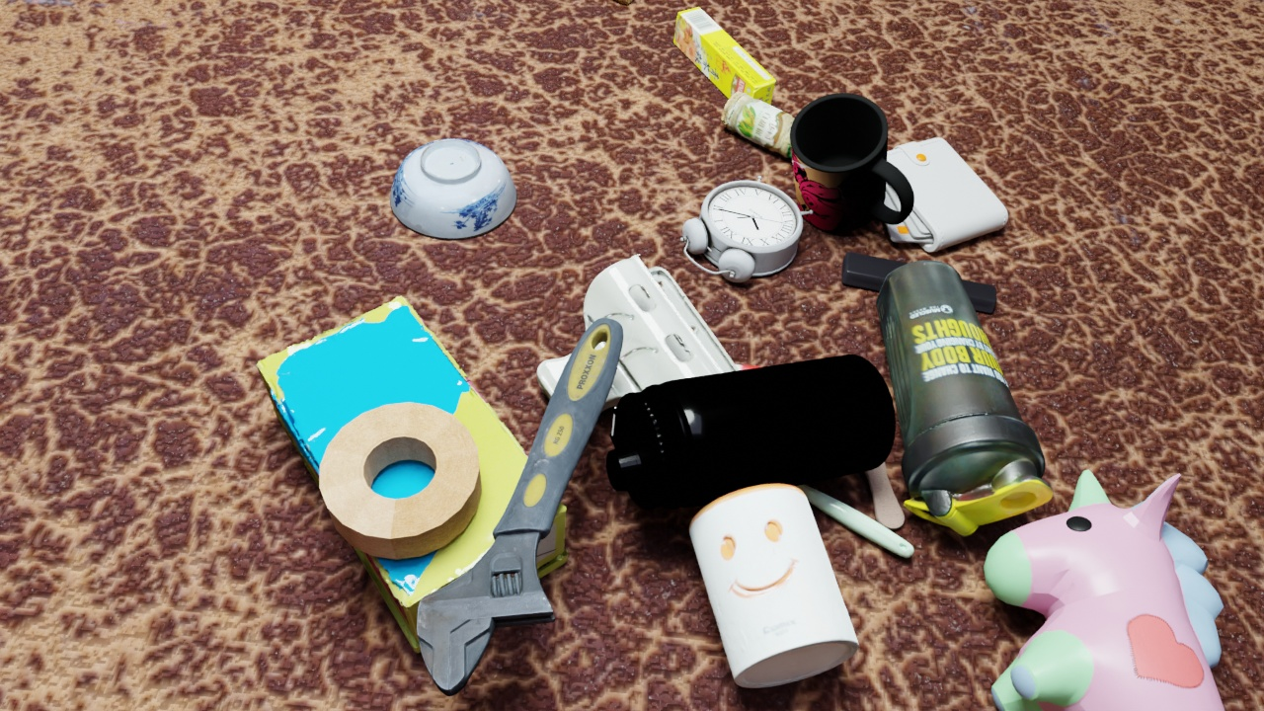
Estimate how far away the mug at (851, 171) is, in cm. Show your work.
Edge pixels: (845, 93), (845, 232)
Physical span across the view ~ 12.4 cm
Span in pixels = 232 - 93 = 139 px
Focal length ~ 910 px
Distance = focal length * physical span / span in pixels = 910 * 12.4 / 139 = 81.2 cm
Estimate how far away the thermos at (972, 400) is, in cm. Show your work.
Edge pixels: (890, 271), (991, 522)
Physical span across the view ~ 20.7 cm
Span in pixels = sqrt((991 - 890)**2 + (522 - 271)**2) = 271 px
Distance = focal length * physical span / span in pixels = 910 * 20.7 / 271 = 69.5 cm
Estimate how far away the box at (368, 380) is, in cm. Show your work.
Edge pixels: (385, 303), (545, 576)
Physical span across the view ~ 21.6 cm
Span in pixels = sqrt((545 - 385)**2 + (576 - 303)**2) = 316 px
Distance = focal length * physical span / span in pixels = 910 * 21.6 / 316 = 62.2 cm
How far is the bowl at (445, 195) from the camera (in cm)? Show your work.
Edge pixels: (391, 188), (516, 189)
Physical span across the view ~ 11.2 cm
Span in pixels = sqrt((516 - 391)**2 + (189 - 188)**2) = 125 px
Distance = focal length * physical span / span in pixels = 910 * 11.2 / 125 = 81.5 cm
